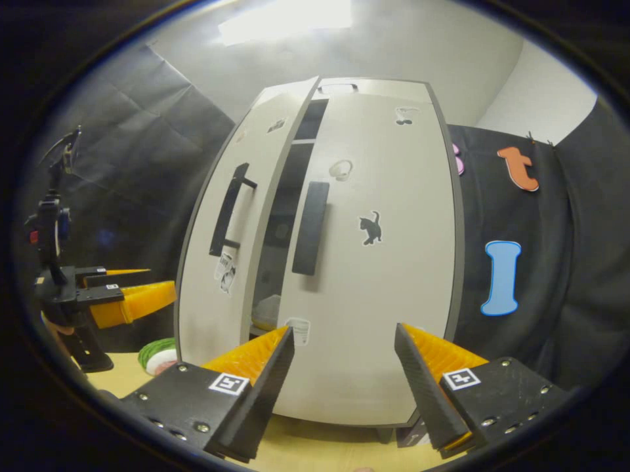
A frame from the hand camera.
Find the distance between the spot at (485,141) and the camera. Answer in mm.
665 millimeters.

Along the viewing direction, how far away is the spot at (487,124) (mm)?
1414 millimeters.

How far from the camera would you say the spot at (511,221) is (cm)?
51.1 centimeters.

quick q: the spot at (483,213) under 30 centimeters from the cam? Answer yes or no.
No.

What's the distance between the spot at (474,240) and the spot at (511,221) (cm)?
18.4 centimeters.

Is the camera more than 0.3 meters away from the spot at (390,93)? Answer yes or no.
Yes.

